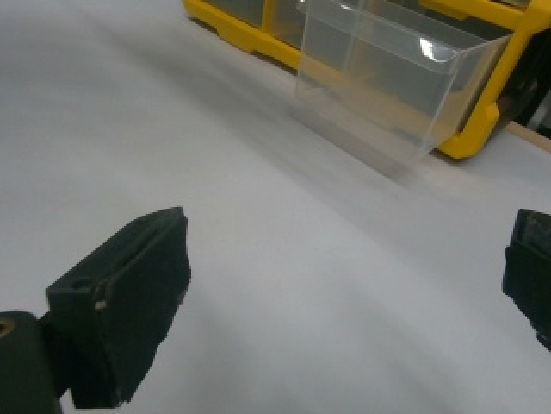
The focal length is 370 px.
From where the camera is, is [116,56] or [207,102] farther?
[116,56]

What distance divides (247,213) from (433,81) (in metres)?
0.14

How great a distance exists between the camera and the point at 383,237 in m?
0.23

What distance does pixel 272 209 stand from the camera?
23.1cm

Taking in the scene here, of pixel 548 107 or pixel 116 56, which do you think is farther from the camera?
pixel 548 107

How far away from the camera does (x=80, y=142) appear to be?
0.25 metres

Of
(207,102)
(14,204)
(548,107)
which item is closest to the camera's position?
(14,204)

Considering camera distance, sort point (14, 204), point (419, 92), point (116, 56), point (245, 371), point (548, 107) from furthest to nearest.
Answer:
point (548, 107) → point (116, 56) → point (419, 92) → point (14, 204) → point (245, 371)

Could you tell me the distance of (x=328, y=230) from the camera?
224 mm

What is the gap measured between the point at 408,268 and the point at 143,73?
0.925ft

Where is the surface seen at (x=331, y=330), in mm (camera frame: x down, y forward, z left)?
(58, 173, -26)

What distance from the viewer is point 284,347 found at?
164mm

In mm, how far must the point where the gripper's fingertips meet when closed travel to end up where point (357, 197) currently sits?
148

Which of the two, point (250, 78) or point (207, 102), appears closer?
point (207, 102)

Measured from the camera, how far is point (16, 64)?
0.32 m

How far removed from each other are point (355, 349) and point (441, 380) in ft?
0.13

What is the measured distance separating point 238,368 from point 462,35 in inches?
10.40

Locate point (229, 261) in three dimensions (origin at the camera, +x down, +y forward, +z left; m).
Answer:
(0.028, 0.196, 0.023)

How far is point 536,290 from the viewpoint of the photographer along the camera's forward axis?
0.249 feet

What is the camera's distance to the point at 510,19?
241 mm

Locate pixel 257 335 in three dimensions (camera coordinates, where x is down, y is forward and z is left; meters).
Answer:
(0.057, 0.166, 0.008)

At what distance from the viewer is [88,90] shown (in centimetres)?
30.5

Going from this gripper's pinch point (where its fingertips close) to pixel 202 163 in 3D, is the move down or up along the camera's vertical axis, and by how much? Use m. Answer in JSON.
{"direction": "up", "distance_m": 0.038}

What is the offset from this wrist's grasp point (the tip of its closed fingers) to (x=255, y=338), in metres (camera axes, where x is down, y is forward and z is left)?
(0.049, 0.054, 0.027)

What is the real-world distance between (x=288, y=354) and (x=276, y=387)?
0.01 metres

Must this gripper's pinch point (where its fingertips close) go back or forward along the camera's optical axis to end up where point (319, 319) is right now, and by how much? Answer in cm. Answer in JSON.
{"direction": "forward", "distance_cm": 6.5}

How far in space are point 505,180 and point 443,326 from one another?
18.4cm
